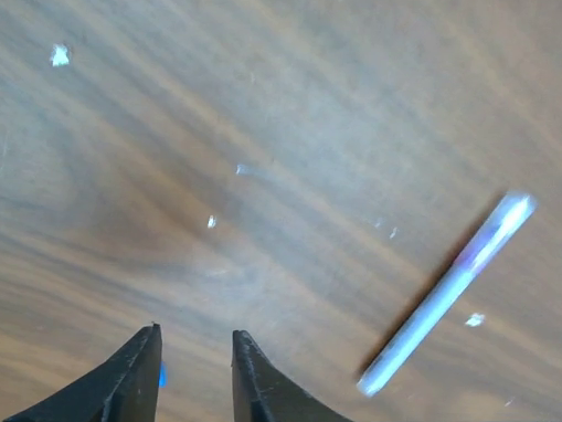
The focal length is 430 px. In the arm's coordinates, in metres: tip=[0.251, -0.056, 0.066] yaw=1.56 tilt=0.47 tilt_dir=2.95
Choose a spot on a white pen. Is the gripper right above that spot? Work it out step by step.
White pen: at (517, 206)
Going straight down, the gripper lands at: (188, 275)
Error right in the picture ≈ 0.149 m
Error up in the picture ≈ 0.034 m
Picture right, in the arm's axes = (cos(yaw), sin(yaw)) = (cos(1.56), sin(1.56)) = (0.011, 1.000)
Picture up, in the arm's axes = (-sin(yaw), cos(yaw)) = (-1.000, 0.011)
Move = error right × picture right + error up × picture up = 0.149 × (0.011, 1.000) + 0.034 × (-1.000, 0.011) = (-0.032, 0.149) m
Goal = tip + move = (0.251, -0.056) + (-0.032, 0.149) = (0.219, 0.093) m
Distance to move = √((-0.032)² + 0.149²) = 0.152 m
Lined up (within 0.02 m)? 0.152 ≥ 0.02, so no
